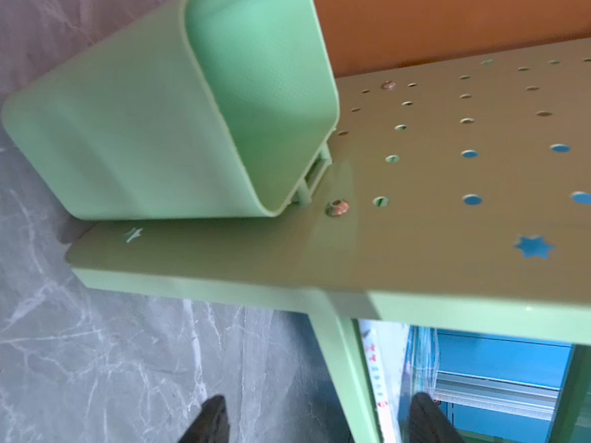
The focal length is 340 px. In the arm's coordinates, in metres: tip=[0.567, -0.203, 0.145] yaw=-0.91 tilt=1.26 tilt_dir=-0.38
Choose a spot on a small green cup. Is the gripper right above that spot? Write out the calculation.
Small green cup: at (173, 106)
Spot straight below the gripper: (26, 360)
Offset right in the picture ~ -0.019 m (measured in the arm's xy plane; from this camera angle, the point appears right of the landing spot)
Offset up in the picture ~ 0.080 m
Picture right, in the arm's axes = (cos(yaw), sin(yaw)) = (cos(-0.91), sin(-0.91)) = (0.614, -0.790)
Picture up, in the arm's axes = (-sin(yaw), cos(yaw)) = (0.790, 0.614)
Move = offset right * picture right + offset up * picture up = -0.019 * (0.614, -0.790) + 0.080 * (0.790, 0.614) = (0.052, 0.064) m
Target = tip + move = (0.567, -0.203) + (0.052, 0.064) = (0.619, -0.139) m
Length of the move = sqrt(0.052**2 + 0.064**2) = 0.082 m
Lined up (within 0.02 m)? 0.082 >= 0.02, so no
